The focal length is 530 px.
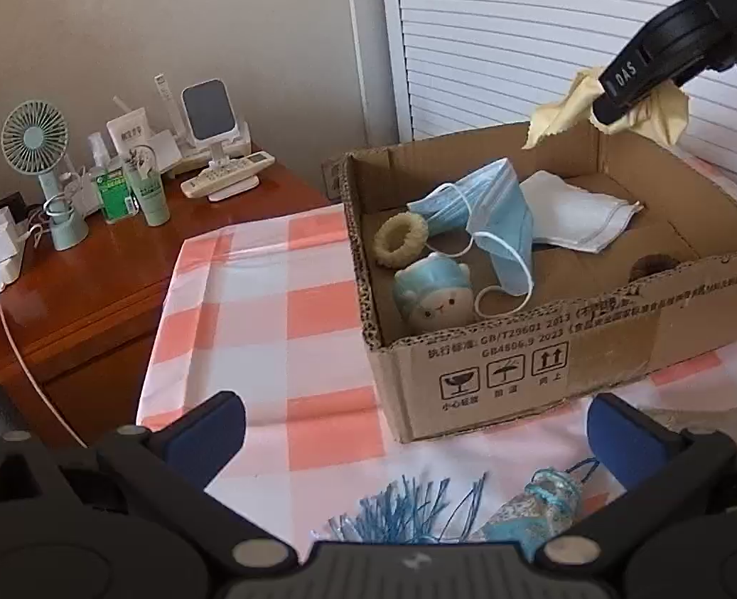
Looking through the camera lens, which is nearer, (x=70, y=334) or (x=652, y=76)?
(x=652, y=76)

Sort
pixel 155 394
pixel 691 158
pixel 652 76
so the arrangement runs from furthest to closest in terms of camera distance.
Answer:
pixel 691 158
pixel 155 394
pixel 652 76

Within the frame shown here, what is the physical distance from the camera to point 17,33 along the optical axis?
63.6 centimetres

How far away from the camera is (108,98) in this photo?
780mm

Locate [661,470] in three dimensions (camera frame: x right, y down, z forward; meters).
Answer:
(0.047, 0.029, 0.074)

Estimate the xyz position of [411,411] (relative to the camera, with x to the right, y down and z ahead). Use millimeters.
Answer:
(21, 57, 265)

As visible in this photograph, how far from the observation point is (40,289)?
23.19 inches

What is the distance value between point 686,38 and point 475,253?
241 millimetres

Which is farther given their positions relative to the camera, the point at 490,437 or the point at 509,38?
the point at 509,38

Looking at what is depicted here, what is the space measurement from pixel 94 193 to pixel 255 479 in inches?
22.03

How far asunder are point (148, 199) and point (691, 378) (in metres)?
0.630

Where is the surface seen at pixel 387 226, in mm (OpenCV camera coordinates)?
(14, -54, 394)

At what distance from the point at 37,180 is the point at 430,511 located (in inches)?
33.23

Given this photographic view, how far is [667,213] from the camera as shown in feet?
1.213

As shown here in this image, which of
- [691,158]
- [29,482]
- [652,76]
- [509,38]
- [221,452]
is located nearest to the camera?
[29,482]

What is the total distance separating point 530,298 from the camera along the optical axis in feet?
1.103

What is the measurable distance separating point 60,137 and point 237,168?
261mm

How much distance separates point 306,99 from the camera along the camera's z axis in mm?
979

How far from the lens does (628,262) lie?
0.344 meters

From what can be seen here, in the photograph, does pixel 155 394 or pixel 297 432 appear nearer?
pixel 297 432

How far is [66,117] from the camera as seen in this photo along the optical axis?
2.470ft

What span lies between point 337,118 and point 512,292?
31.75 inches

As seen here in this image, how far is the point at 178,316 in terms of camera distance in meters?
0.410
